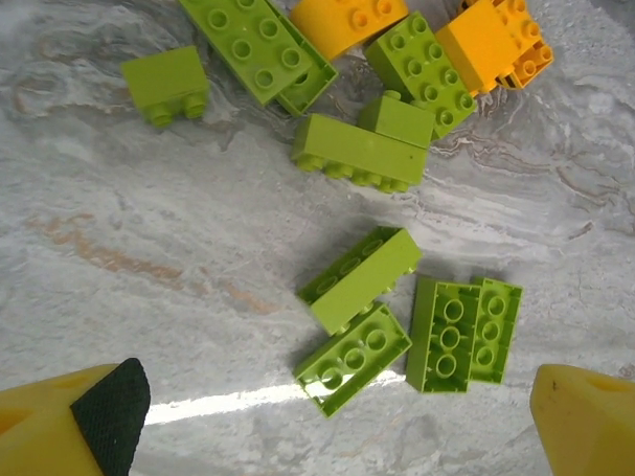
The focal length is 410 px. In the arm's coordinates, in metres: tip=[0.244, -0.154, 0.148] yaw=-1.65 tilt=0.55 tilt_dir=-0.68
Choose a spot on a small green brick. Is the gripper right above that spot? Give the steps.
Small green brick: at (350, 360)
Going straight down, the gripper lands at: (254, 298)
Offset right in the picture ≈ 0.052 m
Offset up in the picture ≈ -0.037 m
Picture right, in the arm's axes = (cos(yaw), sin(yaw)) = (cos(-1.65), sin(-1.65)) = (-0.079, -0.997)
Picture up, in the arm's axes = (-sin(yaw), cos(yaw)) = (0.997, -0.079)
Move = offset right × picture right + offset up × picture up = 0.052 × (-0.079, -0.997) + (-0.037) × (0.997, -0.079) = (-0.041, -0.049) m
Target = tip + move = (0.244, -0.154) + (-0.041, -0.049) = (0.203, -0.203) m
Length of the move = √((-0.041)² + (-0.049)²) = 0.064 m
Lined up (within 0.02 m)? 0.064 ≥ 0.02, so no
